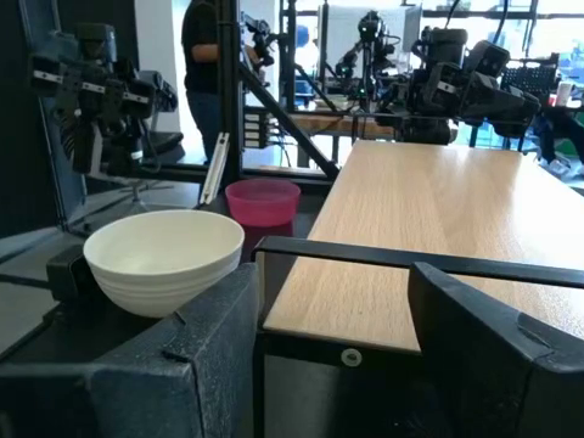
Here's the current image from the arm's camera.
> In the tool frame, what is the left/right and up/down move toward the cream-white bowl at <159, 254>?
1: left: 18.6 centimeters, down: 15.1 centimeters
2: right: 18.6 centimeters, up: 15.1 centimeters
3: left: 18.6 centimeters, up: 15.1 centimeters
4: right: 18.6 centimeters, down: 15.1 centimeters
1
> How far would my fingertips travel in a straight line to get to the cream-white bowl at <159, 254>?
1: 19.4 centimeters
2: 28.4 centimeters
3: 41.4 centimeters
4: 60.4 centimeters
3
